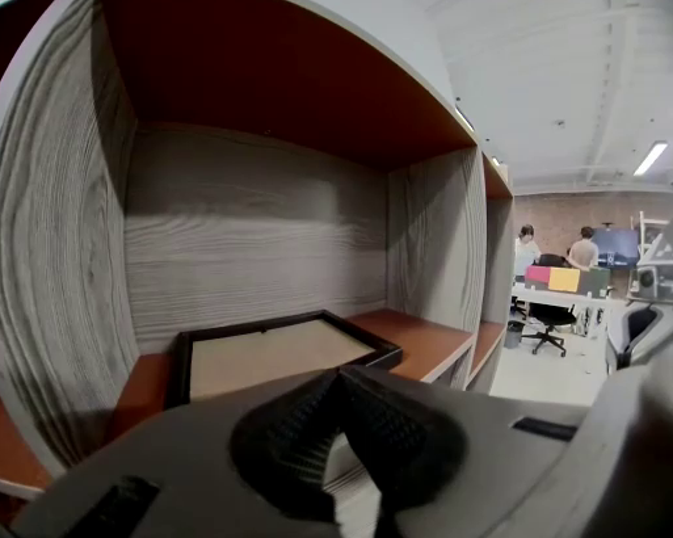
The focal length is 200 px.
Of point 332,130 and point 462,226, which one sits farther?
point 462,226

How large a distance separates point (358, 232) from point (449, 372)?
0.204 m

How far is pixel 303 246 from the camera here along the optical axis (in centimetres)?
20.1

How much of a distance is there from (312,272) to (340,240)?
0.168 ft

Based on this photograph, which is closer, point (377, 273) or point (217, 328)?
point (217, 328)

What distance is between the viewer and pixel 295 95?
0.379 ft

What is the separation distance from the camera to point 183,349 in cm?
11.7

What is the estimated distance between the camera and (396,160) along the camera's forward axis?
0.228 m

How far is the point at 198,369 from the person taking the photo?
11.6 centimetres

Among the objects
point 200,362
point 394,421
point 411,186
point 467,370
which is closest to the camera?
point 394,421

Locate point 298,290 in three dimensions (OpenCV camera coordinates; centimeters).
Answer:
(-3.9, 2.2, 20.1)

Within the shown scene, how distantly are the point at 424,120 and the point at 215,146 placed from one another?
0.183 meters

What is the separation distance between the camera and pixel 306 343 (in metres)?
0.153

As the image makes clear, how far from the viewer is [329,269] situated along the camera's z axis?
224 mm

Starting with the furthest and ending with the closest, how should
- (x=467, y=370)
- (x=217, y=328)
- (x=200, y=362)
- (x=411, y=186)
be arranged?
(x=411, y=186) > (x=467, y=370) > (x=217, y=328) > (x=200, y=362)

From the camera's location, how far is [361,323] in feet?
0.750

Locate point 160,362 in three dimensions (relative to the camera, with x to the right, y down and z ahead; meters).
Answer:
(-0.135, 0.072, 0.111)

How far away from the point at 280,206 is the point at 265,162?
0.046 metres

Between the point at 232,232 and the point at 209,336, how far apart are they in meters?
0.091

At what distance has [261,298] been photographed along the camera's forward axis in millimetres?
178

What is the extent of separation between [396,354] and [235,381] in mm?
118

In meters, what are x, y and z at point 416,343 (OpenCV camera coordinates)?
(0.078, 0.072, 0.179)

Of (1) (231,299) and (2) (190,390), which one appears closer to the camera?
(2) (190,390)
